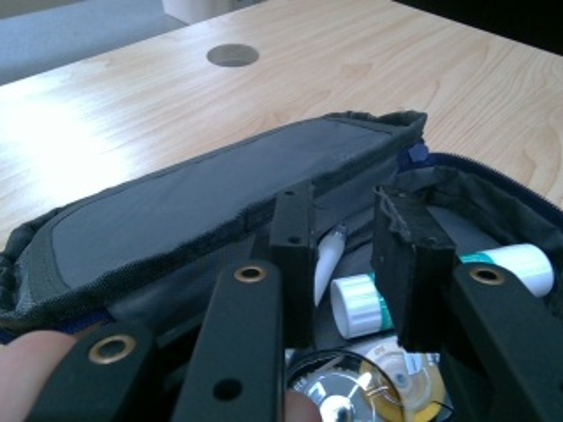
### Is it the case that pixel [400, 48] is closer to the camera than pixel [146, 164]? Answer yes or no.
no

### Estimate the extra distance from the camera to pixel [88, 36] compared with pixel [155, 99].
about 56.6in

### Tell me how far into the scene pixel [88, 243] sits, measured from the camera.
about 6.6in

### How far off is pixel [400, 48] from pixel [88, 36]?
about 70.3in

### What's the distance to pixel [99, 213] from the camera position?
about 7.4in

### Is pixel [426, 153] at less than 4.6in from the camera? Answer yes or no.
no

### dist pixel [155, 99] to pixel [426, 153]?
about 8.4in

